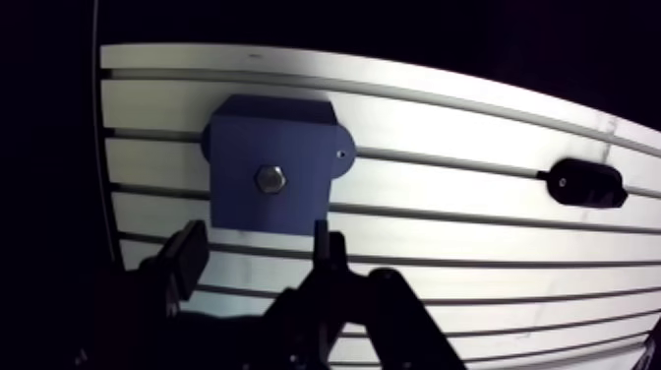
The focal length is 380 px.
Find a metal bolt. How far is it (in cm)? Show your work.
Pixel: (270, 176)
Edges: (255, 179), (285, 179)
Apparent size = 285 - 255 = 30 px
Actual size ~ 1.8 cm
Depth = focal length * actual size / apparent size = 380 * 1.8 / 30 = 22.8 cm
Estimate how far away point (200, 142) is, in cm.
28.9
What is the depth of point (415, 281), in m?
0.354
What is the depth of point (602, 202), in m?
0.282
